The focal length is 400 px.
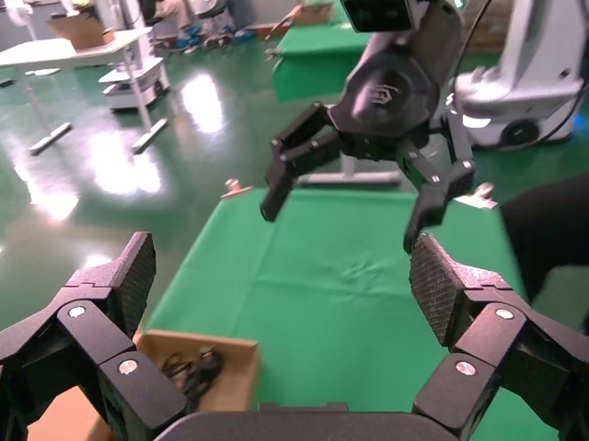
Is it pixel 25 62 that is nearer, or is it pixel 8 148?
pixel 25 62

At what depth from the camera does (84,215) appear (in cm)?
219.6

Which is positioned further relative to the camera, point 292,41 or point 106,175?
point 106,175

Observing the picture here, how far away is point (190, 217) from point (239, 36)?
143.74 inches

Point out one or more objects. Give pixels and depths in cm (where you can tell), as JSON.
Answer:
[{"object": "box wall", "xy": [236, 368], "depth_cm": 59.4}, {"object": "cord", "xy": [194, 368]}]

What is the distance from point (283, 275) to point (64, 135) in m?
3.123

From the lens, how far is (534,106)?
2.062 m

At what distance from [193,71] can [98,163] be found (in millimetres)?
1835

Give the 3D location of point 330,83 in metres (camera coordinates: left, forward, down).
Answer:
(-0.141, 1.632, -0.552)

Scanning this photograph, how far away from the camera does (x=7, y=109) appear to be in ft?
12.275

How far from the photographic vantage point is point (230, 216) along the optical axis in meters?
0.857

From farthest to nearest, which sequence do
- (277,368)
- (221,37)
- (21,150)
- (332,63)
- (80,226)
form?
(221,37)
(21,150)
(80,226)
(332,63)
(277,368)

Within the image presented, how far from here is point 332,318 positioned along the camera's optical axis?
2.051ft

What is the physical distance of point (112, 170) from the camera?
257.5cm

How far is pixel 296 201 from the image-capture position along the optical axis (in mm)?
863

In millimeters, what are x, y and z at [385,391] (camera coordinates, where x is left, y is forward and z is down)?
(-118, 535, 226)

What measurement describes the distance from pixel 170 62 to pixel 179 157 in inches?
89.93

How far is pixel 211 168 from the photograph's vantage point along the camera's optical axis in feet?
8.083
